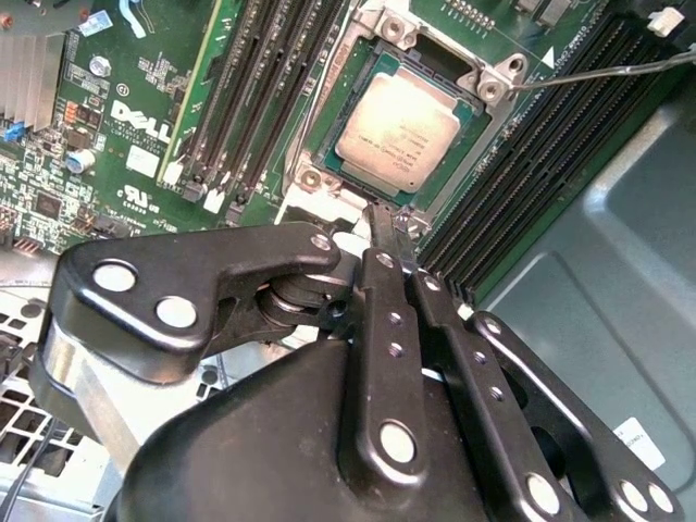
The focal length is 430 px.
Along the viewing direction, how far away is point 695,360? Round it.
13 centimetres.
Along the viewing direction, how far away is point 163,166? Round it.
16 centimetres.
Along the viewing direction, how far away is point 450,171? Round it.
20 centimetres.
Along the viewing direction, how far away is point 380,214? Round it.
16 centimetres.
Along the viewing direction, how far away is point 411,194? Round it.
20 centimetres.
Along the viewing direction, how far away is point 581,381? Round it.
16 centimetres.
